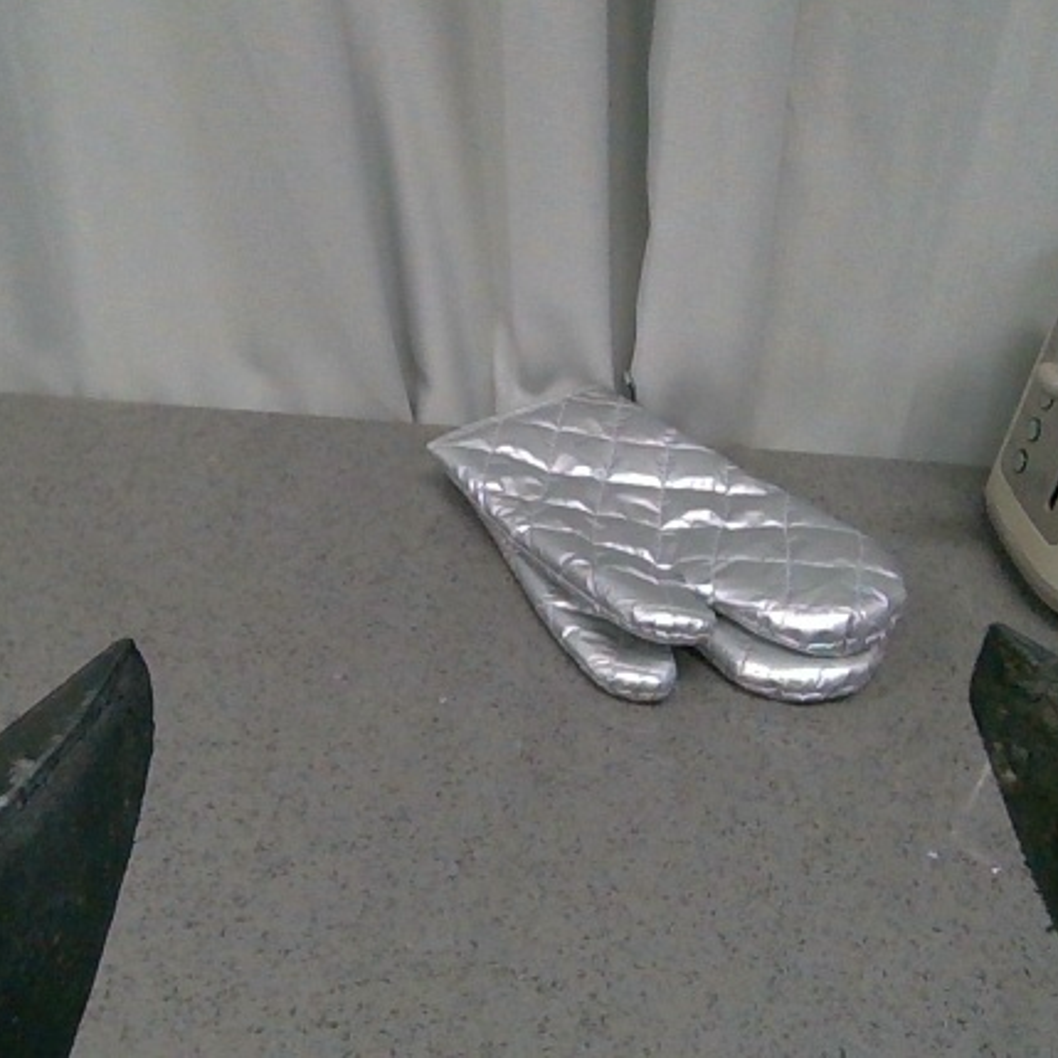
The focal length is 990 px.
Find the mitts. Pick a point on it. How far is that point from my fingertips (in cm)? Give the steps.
Where the fingertips would meet: at (557, 660), depth ≈ 10.2 cm
Mitts: at (672, 543), depth ≈ 54.8 cm
Forward = object depth − fingertip depth = 54.8 − 10.2 = 44.6 cm
Right of the fingertips ≈ 10.9 cm
Down from the fingertips ≈ 1.6 cm
Straight-line distance = √(forward² + right² + down²) = √(44.6² + 10.9² + 1.6²) = 45.9 cm
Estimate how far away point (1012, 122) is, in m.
0.55
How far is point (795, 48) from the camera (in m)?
0.55
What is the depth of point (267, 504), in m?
0.62
